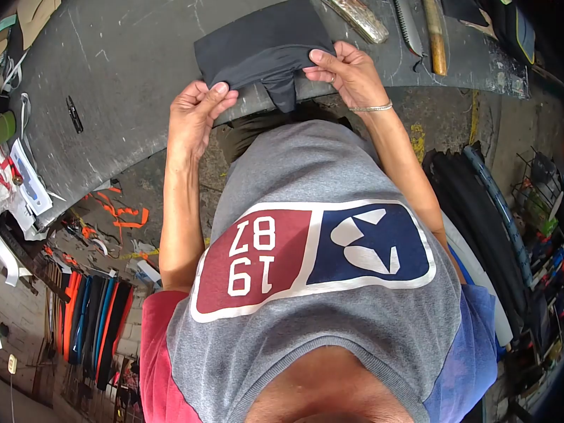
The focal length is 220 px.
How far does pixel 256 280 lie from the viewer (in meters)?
0.179

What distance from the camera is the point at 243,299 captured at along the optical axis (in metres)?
0.167

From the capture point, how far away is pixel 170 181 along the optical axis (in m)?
0.290

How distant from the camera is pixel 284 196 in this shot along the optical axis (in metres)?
0.223

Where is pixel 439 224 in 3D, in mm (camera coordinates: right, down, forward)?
(269, 18, 297)

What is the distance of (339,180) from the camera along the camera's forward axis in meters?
0.234

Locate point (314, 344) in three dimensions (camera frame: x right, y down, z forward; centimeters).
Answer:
(2.5, 9.7, 13.6)

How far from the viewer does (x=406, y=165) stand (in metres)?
0.292

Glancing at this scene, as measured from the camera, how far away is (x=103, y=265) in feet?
7.196

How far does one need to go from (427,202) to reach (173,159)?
390mm

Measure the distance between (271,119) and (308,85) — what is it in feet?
0.913

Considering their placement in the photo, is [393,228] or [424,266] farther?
[393,228]

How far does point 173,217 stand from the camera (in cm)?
30.8

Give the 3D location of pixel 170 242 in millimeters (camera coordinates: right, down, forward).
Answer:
(-180, 49, 316)

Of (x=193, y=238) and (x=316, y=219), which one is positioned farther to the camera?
(x=193, y=238)

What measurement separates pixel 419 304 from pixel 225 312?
0.543 feet

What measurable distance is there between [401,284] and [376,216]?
78 millimetres

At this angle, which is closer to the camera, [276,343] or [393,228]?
[276,343]

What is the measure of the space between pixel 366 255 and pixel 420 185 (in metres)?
0.197

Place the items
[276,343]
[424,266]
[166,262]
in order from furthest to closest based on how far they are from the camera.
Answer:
1. [166,262]
2. [424,266]
3. [276,343]

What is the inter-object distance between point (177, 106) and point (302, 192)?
0.716 ft

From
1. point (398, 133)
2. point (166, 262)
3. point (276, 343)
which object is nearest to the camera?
point (276, 343)

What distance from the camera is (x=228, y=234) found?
211 millimetres
